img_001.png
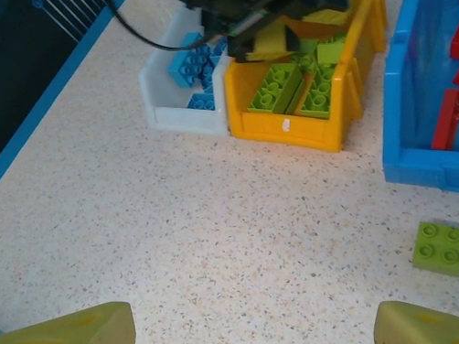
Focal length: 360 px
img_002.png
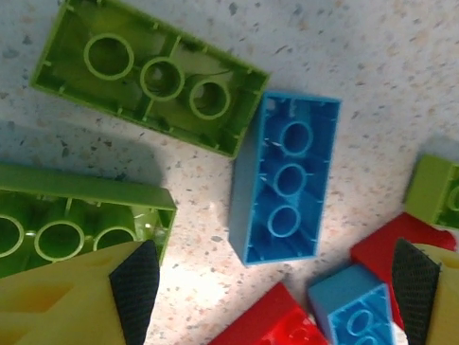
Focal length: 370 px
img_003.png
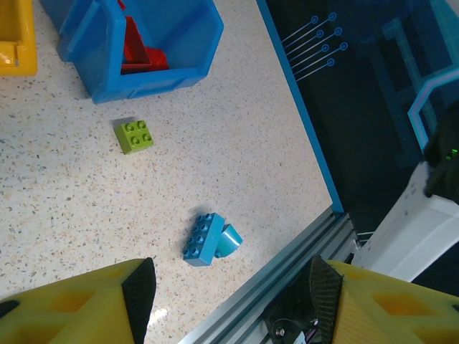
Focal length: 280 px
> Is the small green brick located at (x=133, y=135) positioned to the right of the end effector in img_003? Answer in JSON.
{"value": false}
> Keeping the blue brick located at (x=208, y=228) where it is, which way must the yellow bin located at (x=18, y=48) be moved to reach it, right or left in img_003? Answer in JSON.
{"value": "right"}
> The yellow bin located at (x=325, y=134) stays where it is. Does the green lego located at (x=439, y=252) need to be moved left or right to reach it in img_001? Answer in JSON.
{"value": "left"}
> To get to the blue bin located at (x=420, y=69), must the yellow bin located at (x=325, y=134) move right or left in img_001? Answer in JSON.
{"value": "right"}
